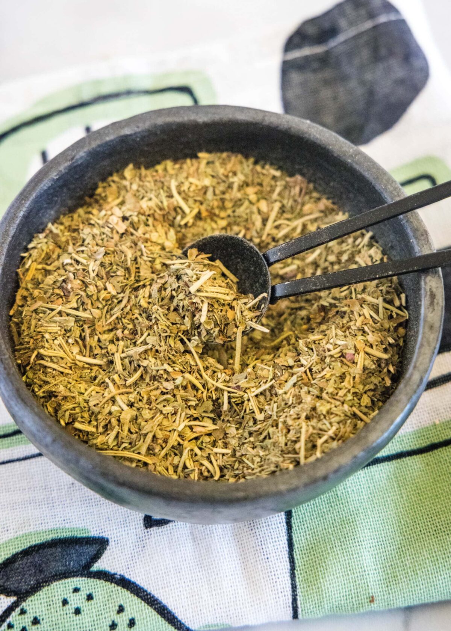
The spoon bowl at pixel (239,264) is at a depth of 221 mm.
